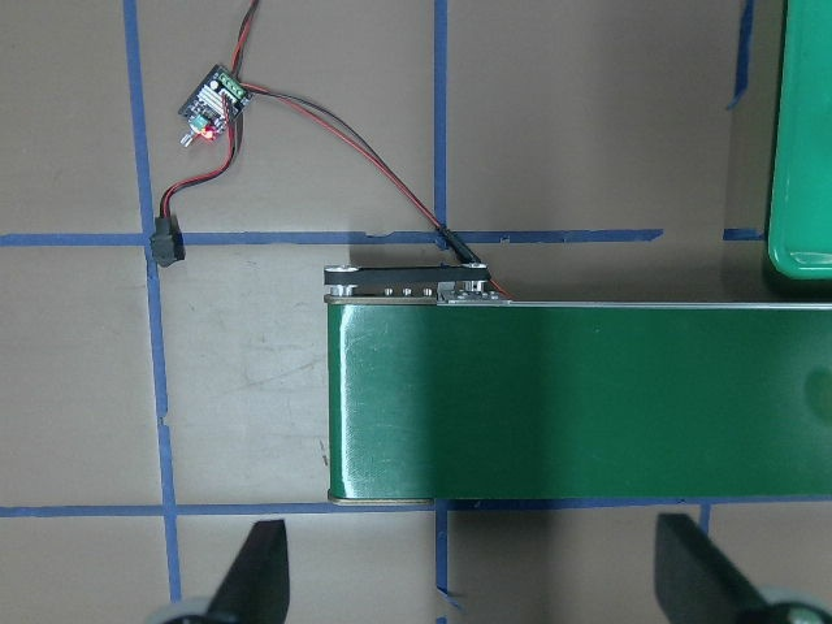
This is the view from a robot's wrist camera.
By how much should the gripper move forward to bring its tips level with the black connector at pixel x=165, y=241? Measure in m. 0.326 m
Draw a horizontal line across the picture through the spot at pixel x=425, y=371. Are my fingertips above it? No
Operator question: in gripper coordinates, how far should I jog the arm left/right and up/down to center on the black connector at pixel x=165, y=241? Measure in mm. Left 216 mm, up 79 mm
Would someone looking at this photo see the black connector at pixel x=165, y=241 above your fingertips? Yes
